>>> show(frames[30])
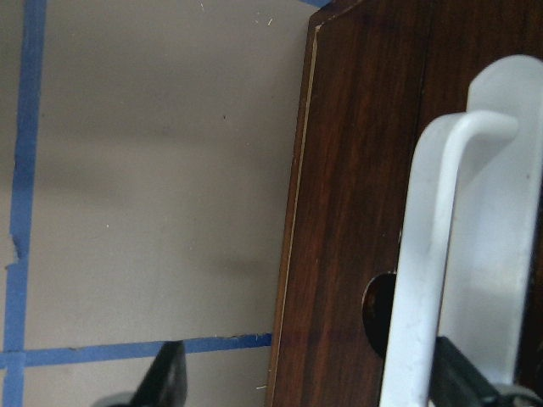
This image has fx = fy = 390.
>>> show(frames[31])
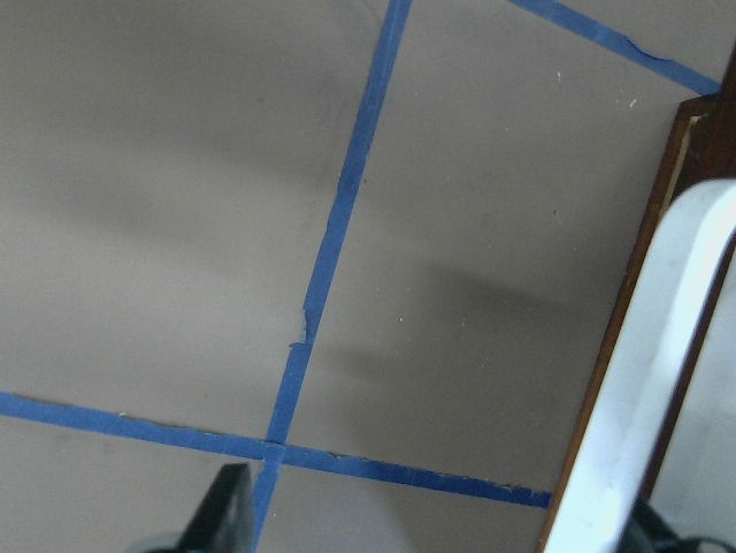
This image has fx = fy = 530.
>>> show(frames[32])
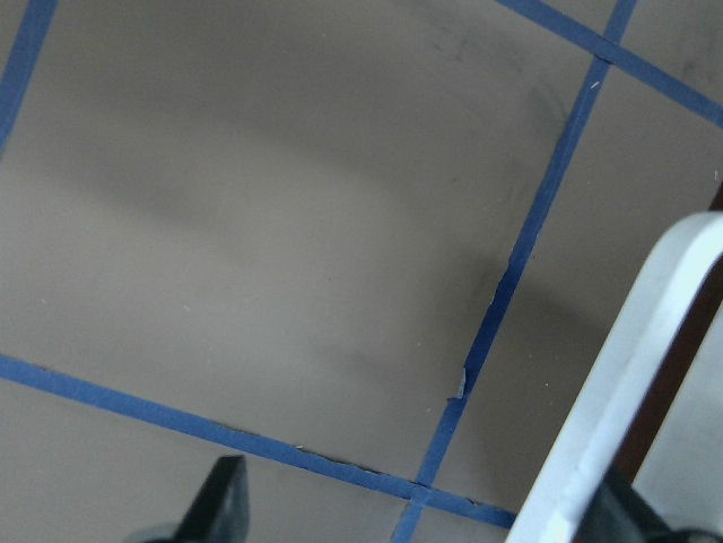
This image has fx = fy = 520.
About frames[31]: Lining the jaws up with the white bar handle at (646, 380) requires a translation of 7 centimeters to the right and 3 centimeters up.
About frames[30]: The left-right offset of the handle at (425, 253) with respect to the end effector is 3 centimeters to the right.
